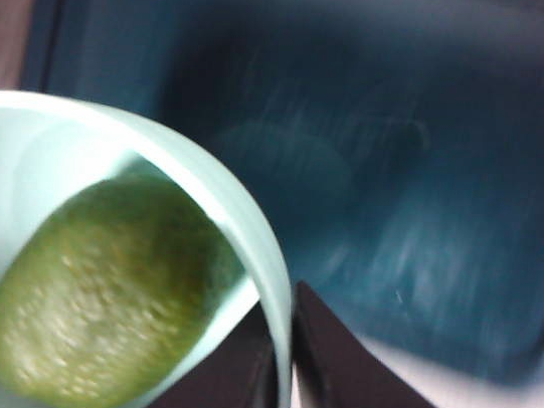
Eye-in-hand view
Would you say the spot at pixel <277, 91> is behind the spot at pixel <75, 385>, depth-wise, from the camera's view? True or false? true
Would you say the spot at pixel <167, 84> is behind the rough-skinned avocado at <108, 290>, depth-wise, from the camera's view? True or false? true
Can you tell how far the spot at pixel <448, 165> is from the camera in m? about 0.187 meters
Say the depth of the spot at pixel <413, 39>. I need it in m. about 0.184 meters
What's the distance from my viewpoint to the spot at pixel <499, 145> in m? about 0.182 meters
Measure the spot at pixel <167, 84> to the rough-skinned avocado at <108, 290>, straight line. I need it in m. about 0.125 meters
